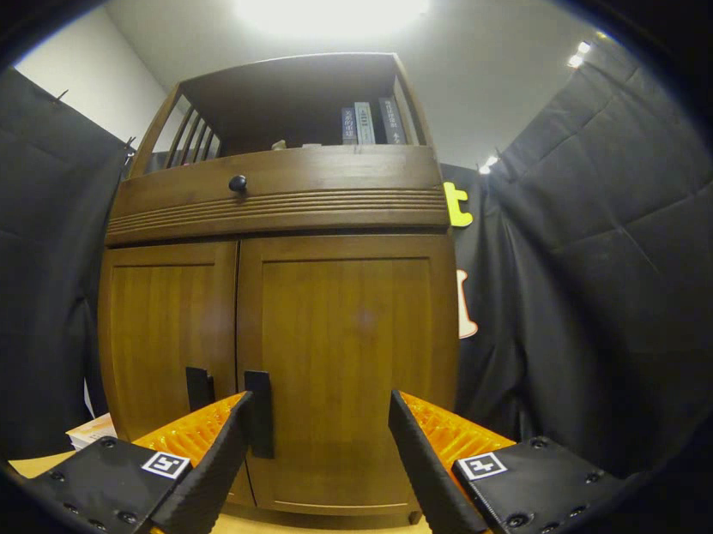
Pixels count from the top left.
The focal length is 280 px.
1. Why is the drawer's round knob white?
It isn't white; it's black.
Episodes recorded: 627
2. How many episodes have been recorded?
627 episodes
3. The spot at pixel (323,293) closer than the spot at pixel (130,119)? Format: JSON
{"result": true}
4. Length of the straight line joining the spot at pixel (323,293) and the spot at pixel (368,248)? Answer in cm. Format: JSON
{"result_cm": 8.6}
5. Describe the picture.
A gripper with orange-lined fingers faces a tall brown wooden cabinet with two doors, a drawer and an open shelf holding some books, with black curtains around it.
6. how far apart the spot at pixel (282,335) and the shoe cabinet at pixel (275,341)
Answer in cm. Format: JSON
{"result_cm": 1.3}
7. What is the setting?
It is an indoor space enclosed by hanging black curtains.
